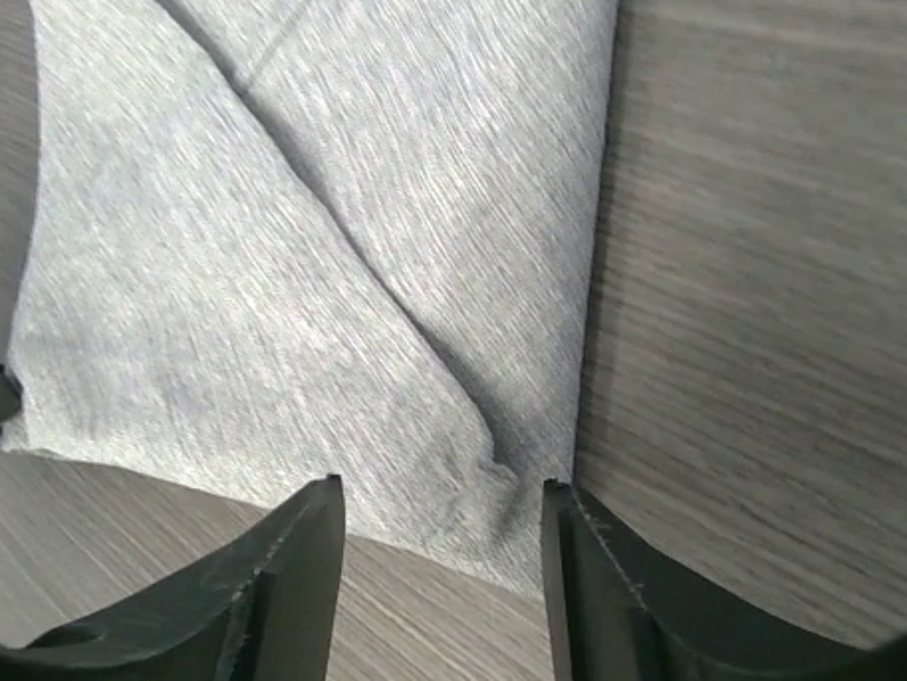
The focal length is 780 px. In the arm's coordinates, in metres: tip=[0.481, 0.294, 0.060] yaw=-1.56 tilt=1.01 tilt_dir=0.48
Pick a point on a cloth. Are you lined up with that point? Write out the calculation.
Cloth: at (310, 259)
Going straight down, the gripper lands at: (500, 491)
Offset right in the picture ≈ -0.058 m
Offset up in the picture ≈ 0.055 m
Picture right, in the arm's axes = (cos(yaw), sin(yaw)) = (cos(-1.56), sin(-1.56)) = (0.011, -1.000)
Picture up, in the arm's axes = (-sin(yaw), cos(yaw)) = (1.000, 0.011)
Move = offset right × picture right + offset up × picture up = -0.058 × (0.011, -1.000) + 0.055 × (1.000, 0.011) = (0.054, 0.059) m
Goal = tip + move = (0.481, 0.294) + (0.054, 0.059) = (0.535, 0.353) m
Length of the move = √(0.054² + 0.059²) = 0.080 m
Lined up (within 0.02 m)? 0.080 ≥ 0.02, so no
